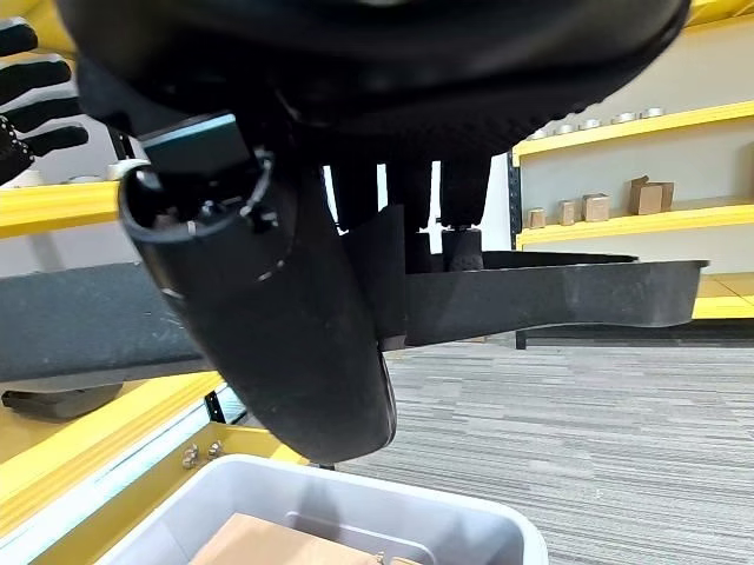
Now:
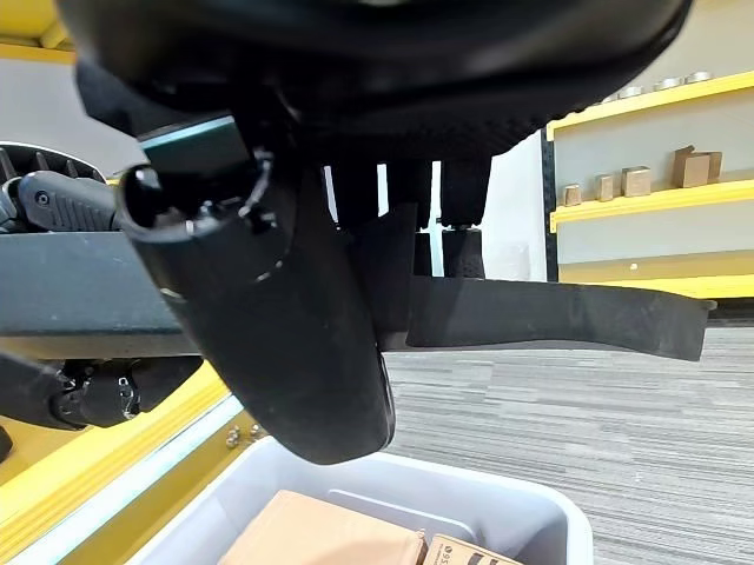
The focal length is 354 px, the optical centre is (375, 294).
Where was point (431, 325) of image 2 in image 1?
moved
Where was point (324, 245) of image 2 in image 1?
on the gripper
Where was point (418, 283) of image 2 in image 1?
on the gripper
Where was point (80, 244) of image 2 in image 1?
moved
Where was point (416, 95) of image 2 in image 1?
on the gripper
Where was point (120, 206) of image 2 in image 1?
on the gripper
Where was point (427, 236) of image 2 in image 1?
on the gripper
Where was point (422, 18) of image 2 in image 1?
on the gripper
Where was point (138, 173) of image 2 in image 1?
on the gripper
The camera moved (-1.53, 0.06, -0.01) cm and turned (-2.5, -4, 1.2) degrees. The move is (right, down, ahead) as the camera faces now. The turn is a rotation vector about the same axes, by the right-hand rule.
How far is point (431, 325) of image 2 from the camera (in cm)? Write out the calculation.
Match in image 1: it moved, so can't triangulate
Estimated depth ≈ 10.1 cm
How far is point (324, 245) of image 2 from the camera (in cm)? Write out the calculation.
Match in image 1: it moves with the camera, so can't triangulate
Estimated depth ≈ 6.7 cm
